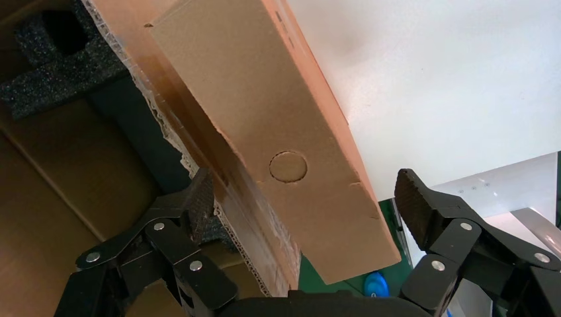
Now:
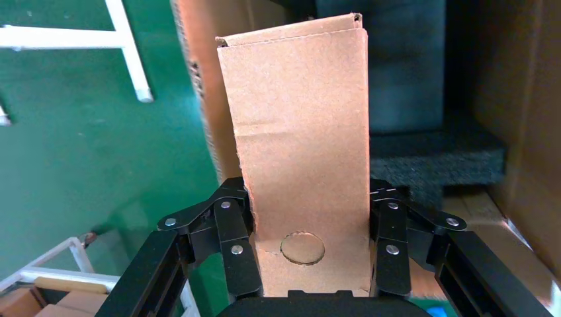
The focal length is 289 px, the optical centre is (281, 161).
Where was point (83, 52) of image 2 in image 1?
out of view
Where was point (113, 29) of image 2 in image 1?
out of view
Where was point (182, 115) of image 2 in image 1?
hidden
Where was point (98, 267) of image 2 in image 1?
out of view
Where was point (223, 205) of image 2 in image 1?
on the gripper
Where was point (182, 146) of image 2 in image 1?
hidden
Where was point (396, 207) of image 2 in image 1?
on the gripper
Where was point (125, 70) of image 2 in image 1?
out of view
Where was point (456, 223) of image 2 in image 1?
on the gripper
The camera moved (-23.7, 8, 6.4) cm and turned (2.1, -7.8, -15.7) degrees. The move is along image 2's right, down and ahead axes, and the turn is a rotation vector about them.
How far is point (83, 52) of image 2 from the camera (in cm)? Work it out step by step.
In image 1: out of view, so can't triangulate
Estimated depth: about 106.6 cm
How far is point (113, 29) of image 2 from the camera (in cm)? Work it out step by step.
In image 1: out of view, so can't triangulate
Estimated depth: about 93.2 cm
